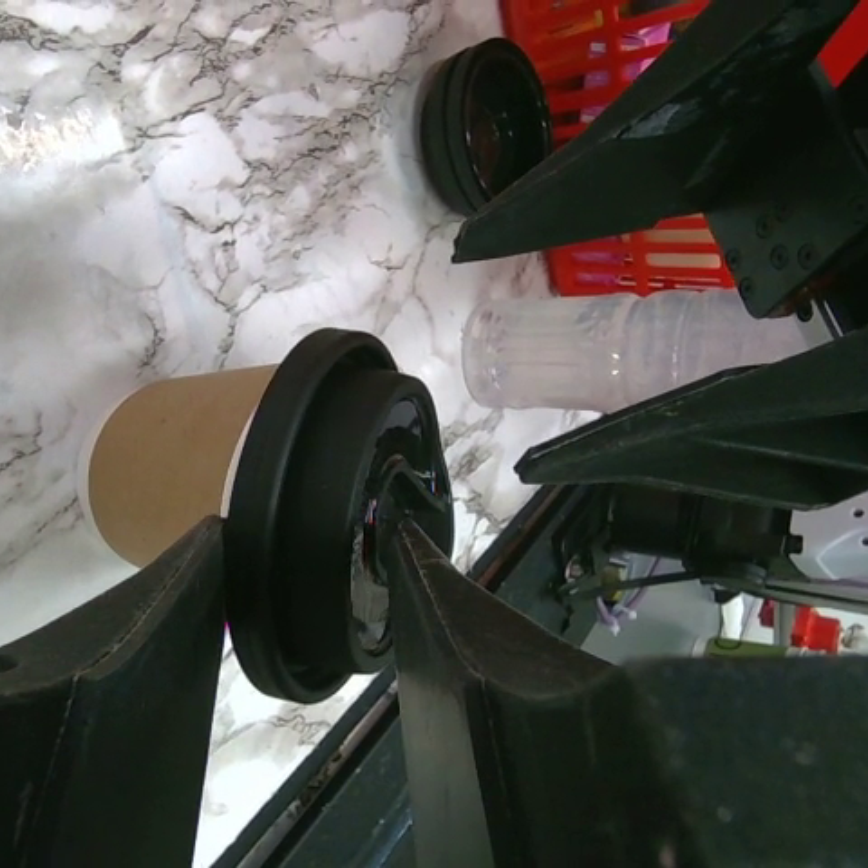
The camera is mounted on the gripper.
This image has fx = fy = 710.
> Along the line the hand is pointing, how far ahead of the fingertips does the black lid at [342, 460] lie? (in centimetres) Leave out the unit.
0.6
